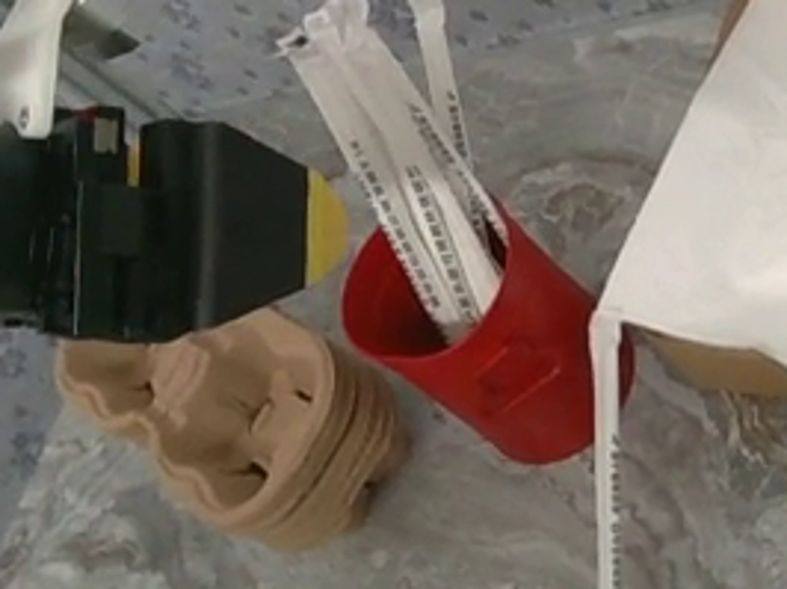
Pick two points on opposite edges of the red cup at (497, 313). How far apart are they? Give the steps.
Actual size ≈ 8.3 cm
Edges: (435, 401), (542, 252)
Size in pixels = √((542 - 435)² + (401 - 252)²) = 183 px
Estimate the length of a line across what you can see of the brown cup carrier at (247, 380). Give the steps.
Actual size ≈ 10.5 cm
Edges: (170, 493), (289, 320)
Size in pixels = √((289 - 170)² + (493 - 320)²) = 210 px
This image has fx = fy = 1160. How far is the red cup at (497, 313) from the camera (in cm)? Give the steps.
Distance = focal length × actual size / size in pixels = 1160 × 8.3 / 183 = 52.6 cm
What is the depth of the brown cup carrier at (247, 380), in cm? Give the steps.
Distance = focal length × actual size / size in pixels = 1160 × 10.5 / 210 = 58.0 cm
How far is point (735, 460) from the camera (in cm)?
51.3
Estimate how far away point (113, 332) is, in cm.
31.8
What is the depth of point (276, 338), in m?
0.591
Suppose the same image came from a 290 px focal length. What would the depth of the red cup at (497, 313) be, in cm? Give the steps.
Distance = focal length × actual size / size in pixels = 290 × 8.3 / 183 = 13.2 cm
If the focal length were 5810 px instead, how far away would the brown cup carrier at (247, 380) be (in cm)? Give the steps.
Distance = focal length × actual size / size in pixels = 5810 × 10.5 / 210 = 290.5 cm
